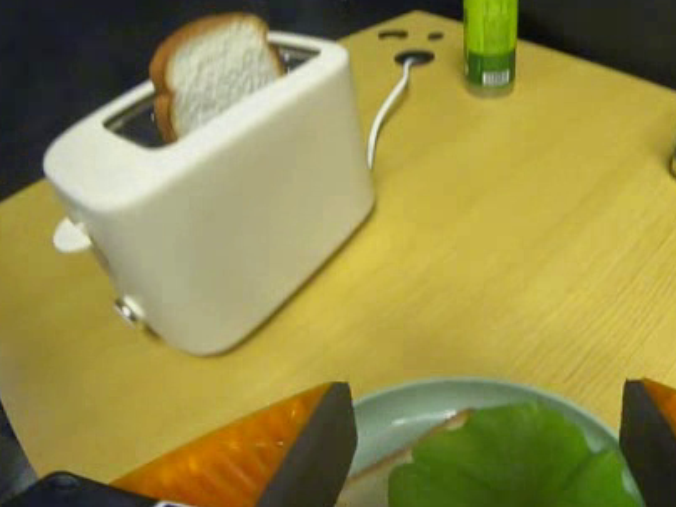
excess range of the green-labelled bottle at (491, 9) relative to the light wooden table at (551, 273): 11.8 centimeters
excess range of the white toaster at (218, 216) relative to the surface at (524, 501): 8.5 centimeters
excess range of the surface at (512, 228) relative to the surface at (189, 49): 14.5 centimeters
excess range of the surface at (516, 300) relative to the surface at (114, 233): 10.1 centimeters
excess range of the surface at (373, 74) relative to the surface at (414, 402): 36.2 centimeters
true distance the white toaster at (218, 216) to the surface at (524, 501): 24.3 centimeters
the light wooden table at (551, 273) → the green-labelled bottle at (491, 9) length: 34.0 centimeters
